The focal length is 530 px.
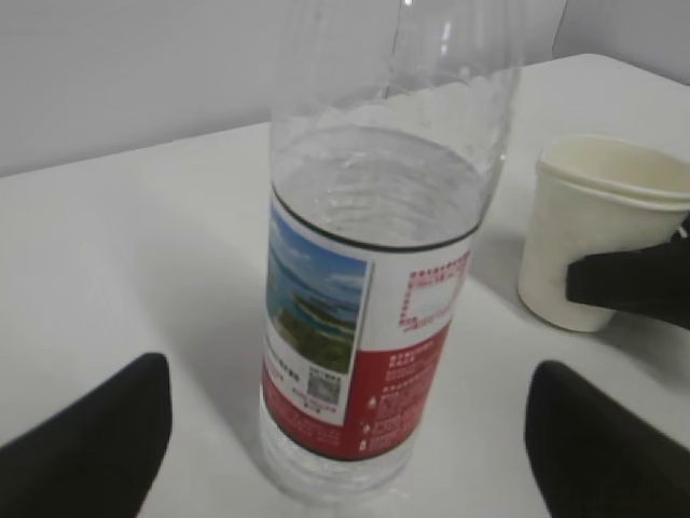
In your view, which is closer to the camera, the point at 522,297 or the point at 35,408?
the point at 35,408

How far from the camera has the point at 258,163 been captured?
0.407 metres

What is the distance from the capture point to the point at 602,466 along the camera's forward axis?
91mm

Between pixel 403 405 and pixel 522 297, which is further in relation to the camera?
pixel 522 297

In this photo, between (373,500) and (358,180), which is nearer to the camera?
(358,180)

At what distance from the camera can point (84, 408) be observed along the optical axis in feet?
0.299

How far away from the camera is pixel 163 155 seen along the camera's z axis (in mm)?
398

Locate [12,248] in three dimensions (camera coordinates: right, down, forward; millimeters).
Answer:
(-181, 4, 291)

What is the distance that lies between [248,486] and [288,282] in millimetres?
98

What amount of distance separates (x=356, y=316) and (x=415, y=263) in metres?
0.021

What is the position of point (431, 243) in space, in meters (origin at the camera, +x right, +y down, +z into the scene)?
(0.021, 0.001, 0.128)

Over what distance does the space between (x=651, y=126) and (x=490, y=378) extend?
17.10 inches

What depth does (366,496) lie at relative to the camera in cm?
19.2

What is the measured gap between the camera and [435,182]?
0.409 ft

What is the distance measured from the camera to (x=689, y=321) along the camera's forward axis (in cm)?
24.2

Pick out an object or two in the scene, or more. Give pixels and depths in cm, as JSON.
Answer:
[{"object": "bottle", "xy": [372, 313], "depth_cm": 13.5}]

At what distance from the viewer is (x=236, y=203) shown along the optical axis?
357 mm

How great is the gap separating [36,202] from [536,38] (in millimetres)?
688
